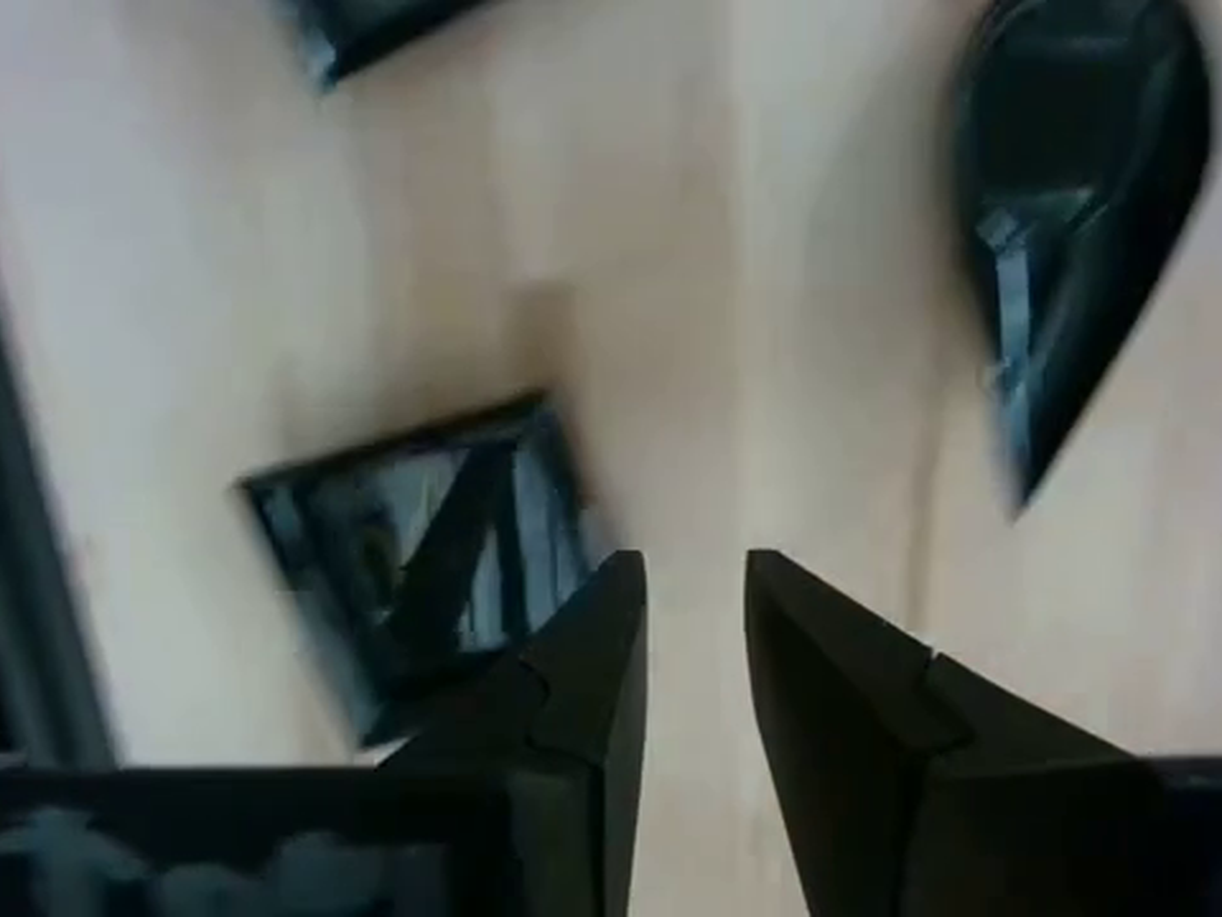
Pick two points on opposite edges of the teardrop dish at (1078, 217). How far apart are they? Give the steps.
Actual span ≈ 3.6 cm
Edges: (961, 254), (1169, 254)
Span in the image = 1169 - 961 = 208 px
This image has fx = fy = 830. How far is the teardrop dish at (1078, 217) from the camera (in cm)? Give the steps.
Distance from the camera = focal length * actual span / span in the image = 830 * 3.6 / 208 = 14.4 cm
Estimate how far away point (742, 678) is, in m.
0.184
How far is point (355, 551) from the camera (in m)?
0.164
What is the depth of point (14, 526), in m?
0.169
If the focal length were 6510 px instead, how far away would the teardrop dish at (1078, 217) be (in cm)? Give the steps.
Distance from the camera = focal length * actual span / span in the image = 6510 * 3.6 / 208 = 112.7 cm
